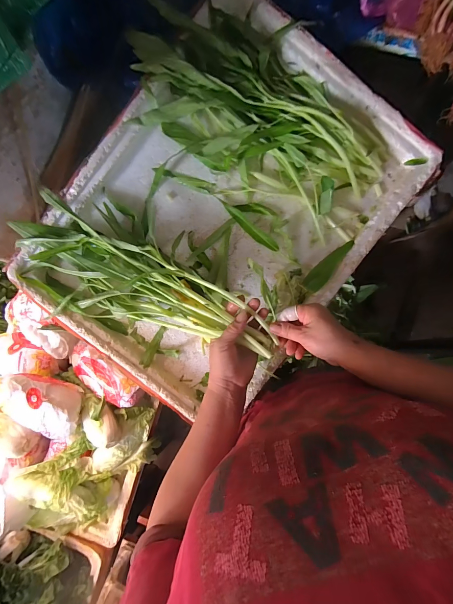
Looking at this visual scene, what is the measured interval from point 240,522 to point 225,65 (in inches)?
23.45

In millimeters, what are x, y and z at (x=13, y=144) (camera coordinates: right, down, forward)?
(-352, -254, 522)

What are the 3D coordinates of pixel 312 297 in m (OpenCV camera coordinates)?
(0.143, -0.003, 0.501)

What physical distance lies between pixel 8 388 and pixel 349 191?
737 millimetres

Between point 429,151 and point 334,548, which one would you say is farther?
point 429,151

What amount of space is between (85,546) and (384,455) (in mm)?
807

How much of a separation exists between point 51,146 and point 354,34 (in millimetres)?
565

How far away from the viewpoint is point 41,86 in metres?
0.541

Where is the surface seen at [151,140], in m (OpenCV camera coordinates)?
(-0.123, -0.261, 0.524)

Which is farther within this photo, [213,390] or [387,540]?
[213,390]

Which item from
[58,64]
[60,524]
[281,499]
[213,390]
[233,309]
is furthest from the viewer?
[60,524]

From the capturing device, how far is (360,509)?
0.545ft

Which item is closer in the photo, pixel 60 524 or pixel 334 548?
pixel 334 548

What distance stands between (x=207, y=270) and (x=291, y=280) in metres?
0.143

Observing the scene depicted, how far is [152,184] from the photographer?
518mm

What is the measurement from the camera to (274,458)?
206mm

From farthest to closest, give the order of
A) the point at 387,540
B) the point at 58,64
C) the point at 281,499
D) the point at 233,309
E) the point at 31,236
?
the point at 58,64 > the point at 31,236 > the point at 233,309 > the point at 281,499 > the point at 387,540

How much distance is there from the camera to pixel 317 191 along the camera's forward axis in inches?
20.17

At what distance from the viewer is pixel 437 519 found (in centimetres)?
15.2

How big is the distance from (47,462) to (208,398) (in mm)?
498

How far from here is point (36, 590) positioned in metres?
0.581

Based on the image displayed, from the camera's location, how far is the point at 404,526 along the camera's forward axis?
0.507 feet

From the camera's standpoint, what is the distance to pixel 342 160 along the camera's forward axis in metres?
0.495
